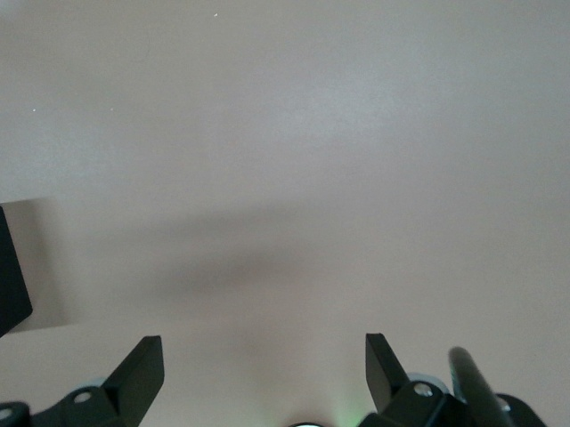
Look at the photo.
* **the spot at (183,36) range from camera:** 56.7 cm
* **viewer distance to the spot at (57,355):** 67.6 cm
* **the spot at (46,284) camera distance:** 65.0 cm
